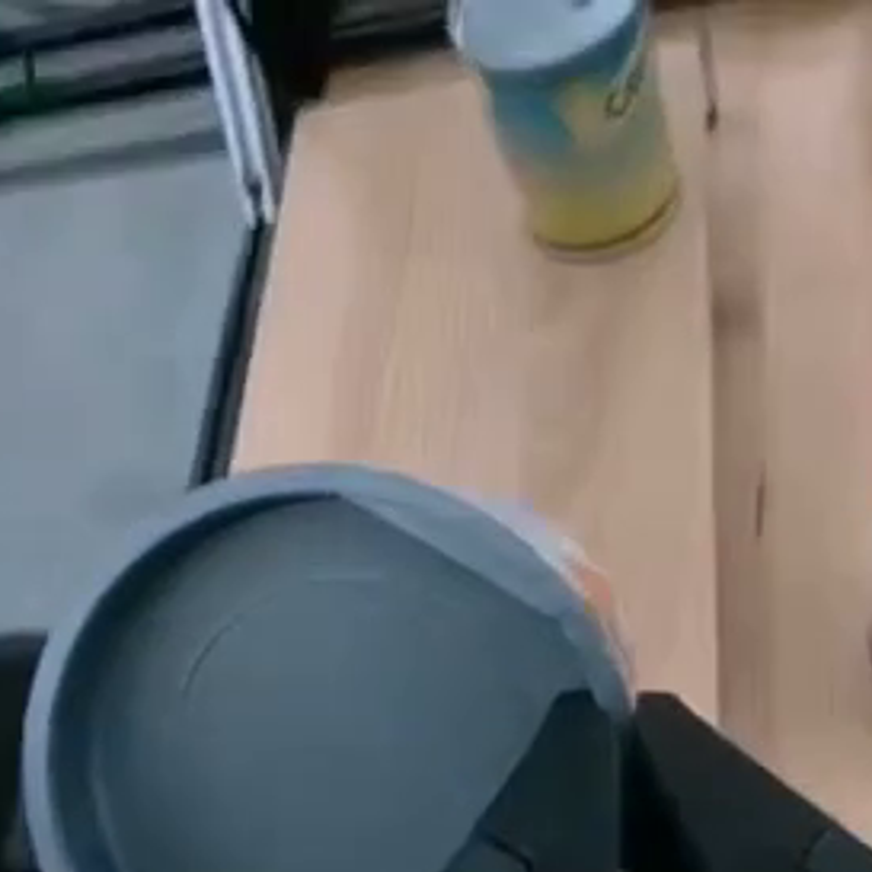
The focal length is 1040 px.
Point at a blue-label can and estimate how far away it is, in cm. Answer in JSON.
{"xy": [557, 52], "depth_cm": 32.9}
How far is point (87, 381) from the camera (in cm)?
160.6
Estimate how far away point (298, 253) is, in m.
0.457
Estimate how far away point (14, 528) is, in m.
1.524
